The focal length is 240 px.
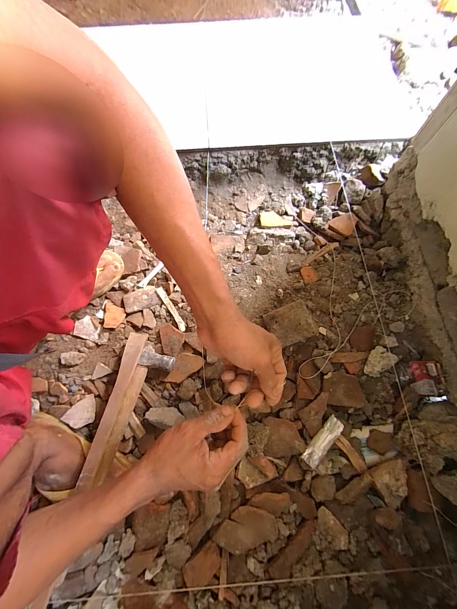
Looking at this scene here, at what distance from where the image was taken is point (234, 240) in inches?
23.18

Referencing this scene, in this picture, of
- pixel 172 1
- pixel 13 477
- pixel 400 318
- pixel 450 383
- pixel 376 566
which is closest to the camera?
pixel 13 477

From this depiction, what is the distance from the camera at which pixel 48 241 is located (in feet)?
0.719

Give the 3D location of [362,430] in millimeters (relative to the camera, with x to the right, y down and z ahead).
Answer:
(267, 252, 485)

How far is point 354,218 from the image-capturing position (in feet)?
1.926

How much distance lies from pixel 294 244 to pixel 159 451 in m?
0.495

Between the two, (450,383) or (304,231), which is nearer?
(450,383)

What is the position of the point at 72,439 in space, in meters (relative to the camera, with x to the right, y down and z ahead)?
(-0.266, 0.231, 0.415)

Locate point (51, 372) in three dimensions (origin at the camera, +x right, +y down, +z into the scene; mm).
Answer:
(-354, 137, 487)

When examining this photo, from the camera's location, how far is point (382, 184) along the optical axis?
1.957ft

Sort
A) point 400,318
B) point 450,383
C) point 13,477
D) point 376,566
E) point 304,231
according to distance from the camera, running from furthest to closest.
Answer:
point 304,231 → point 400,318 → point 450,383 → point 376,566 → point 13,477

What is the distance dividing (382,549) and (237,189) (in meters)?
0.774

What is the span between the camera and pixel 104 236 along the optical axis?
287 mm

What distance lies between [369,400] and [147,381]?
452 mm

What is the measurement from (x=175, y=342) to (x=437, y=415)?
529 millimetres

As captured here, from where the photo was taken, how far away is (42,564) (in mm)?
227

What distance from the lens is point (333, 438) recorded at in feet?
1.451

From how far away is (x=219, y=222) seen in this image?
614mm

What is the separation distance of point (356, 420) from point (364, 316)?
21.2cm

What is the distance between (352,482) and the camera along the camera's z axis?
42.9 cm

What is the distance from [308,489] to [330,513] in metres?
0.055

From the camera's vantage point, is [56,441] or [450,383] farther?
[450,383]

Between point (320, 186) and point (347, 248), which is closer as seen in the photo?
point (347, 248)
